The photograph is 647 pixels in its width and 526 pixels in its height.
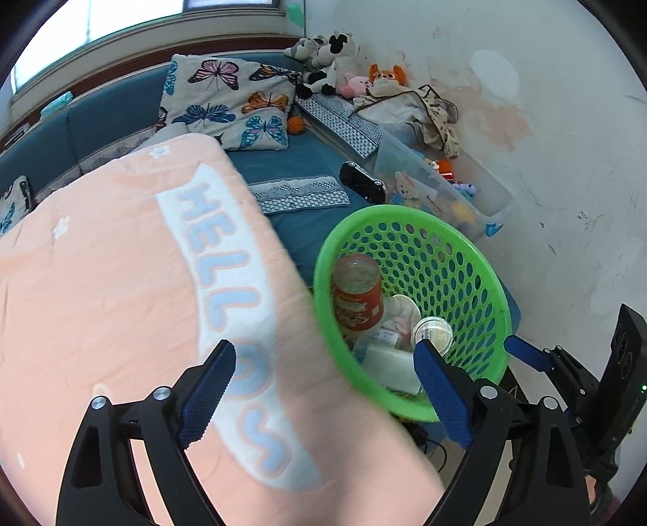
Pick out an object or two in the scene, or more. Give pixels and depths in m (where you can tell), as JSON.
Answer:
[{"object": "green perforated basket", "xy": [404, 213], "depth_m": 0.315}, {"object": "clear toy bin", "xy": [445, 190]}, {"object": "red printed cup", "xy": [358, 295], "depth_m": 0.275}, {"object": "butterfly pillow", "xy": [231, 105], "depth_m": 0.769}, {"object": "round lidded tub", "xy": [432, 332], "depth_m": 0.358}]

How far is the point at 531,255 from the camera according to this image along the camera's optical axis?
615 mm

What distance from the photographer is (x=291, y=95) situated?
35.54 inches

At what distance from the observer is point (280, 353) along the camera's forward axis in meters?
0.20

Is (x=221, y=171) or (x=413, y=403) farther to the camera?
(x=221, y=171)

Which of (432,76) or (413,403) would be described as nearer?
(413,403)

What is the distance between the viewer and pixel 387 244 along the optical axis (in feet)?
1.18

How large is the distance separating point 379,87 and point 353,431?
103.2cm

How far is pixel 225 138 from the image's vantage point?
78.7cm

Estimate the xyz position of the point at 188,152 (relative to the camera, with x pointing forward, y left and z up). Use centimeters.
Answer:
(32.8, 22.0, 20.2)

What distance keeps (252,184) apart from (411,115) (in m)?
0.60

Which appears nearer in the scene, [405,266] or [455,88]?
[405,266]

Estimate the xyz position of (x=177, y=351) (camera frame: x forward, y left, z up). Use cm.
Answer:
(18.4, 12.7, -6.6)

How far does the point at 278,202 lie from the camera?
71.7 centimetres

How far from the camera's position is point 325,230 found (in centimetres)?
69.0

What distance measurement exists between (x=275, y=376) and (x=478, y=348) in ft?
0.90

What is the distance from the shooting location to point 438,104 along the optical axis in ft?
2.08

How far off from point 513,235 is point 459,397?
2.821ft
